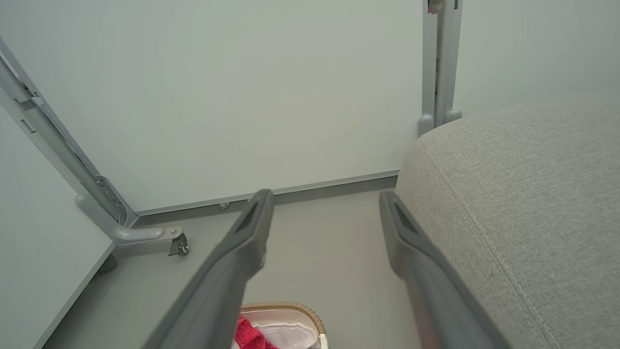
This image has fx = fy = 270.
<question>What is the direct line distance between the point @ 255,348 and the spot at 83,38?</question>
<answer>77.2 cm</answer>
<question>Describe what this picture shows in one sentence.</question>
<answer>A gripper's two grey fingers point toward a grey floor enclosed by white panels on metal frames, with a light grey upholstered piece on the right and a basket-like container holding red and white material at the bottom.</answer>
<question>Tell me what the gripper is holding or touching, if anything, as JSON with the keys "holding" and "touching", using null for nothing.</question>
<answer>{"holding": null, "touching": null}</answer>
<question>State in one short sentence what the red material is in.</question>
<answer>The red material is in a light-coloured, basket-like container with a tan rim.</answer>
